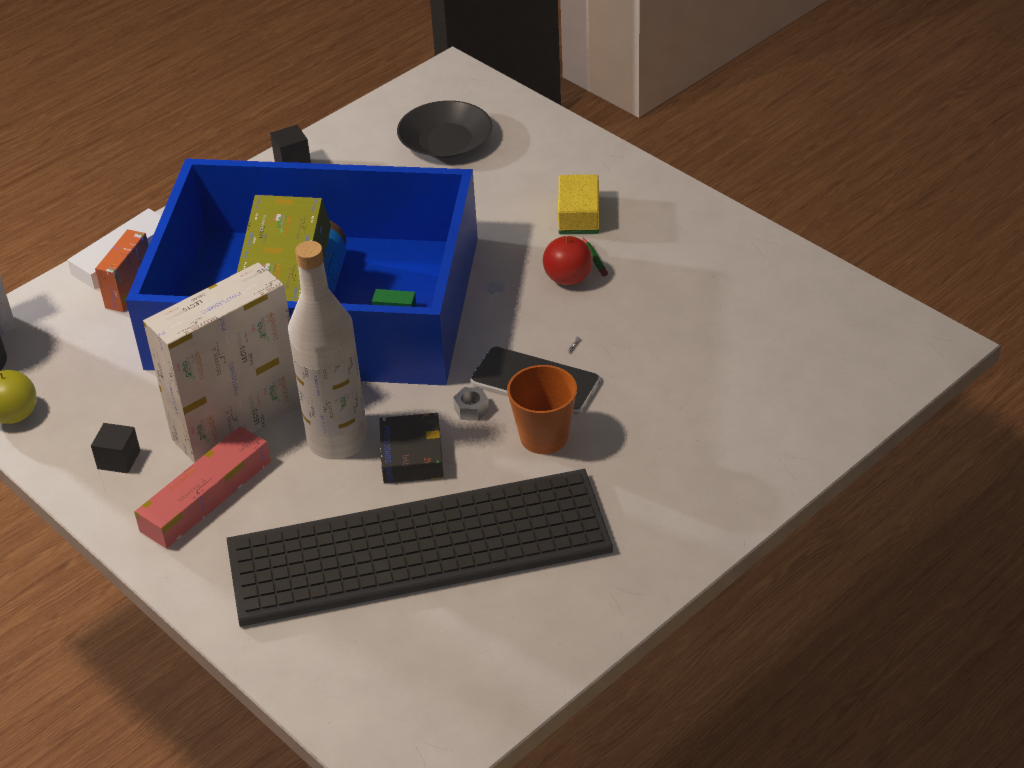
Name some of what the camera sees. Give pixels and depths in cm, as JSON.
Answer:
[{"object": "box", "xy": [410, 448], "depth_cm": 219.9}, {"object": "plate", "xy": [444, 128], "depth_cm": 272.6}]

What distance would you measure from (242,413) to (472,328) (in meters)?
0.339

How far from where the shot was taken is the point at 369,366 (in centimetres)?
231.3

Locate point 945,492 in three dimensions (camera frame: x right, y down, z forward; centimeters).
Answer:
(73.2, 18.3, 306.6)

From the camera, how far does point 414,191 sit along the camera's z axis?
247.6cm

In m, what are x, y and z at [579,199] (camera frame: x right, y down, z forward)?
(0.094, -0.256, 2.525)

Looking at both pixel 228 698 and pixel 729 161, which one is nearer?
pixel 228 698

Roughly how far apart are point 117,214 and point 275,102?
48.1cm

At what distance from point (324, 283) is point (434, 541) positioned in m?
0.324

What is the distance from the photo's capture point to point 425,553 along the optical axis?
2.090 m

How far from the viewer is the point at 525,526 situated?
6.936ft

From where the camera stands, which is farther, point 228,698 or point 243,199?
point 228,698

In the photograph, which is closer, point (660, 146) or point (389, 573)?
point (389, 573)

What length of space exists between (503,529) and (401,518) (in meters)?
0.123

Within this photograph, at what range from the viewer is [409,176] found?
245.9 centimetres

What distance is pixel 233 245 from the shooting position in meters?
2.544

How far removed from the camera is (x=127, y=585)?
6.886ft

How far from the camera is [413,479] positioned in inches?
86.49
